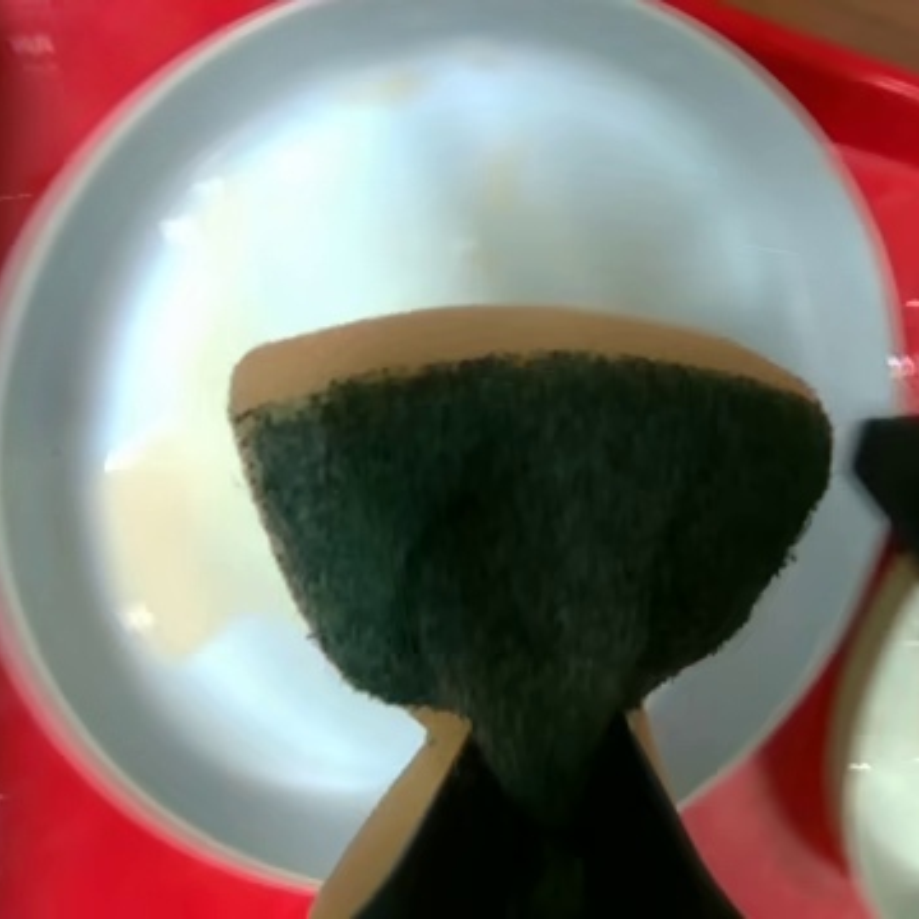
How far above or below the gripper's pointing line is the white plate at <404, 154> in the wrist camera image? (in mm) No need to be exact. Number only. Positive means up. 55
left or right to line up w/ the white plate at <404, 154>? left
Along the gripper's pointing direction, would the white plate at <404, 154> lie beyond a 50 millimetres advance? Yes.
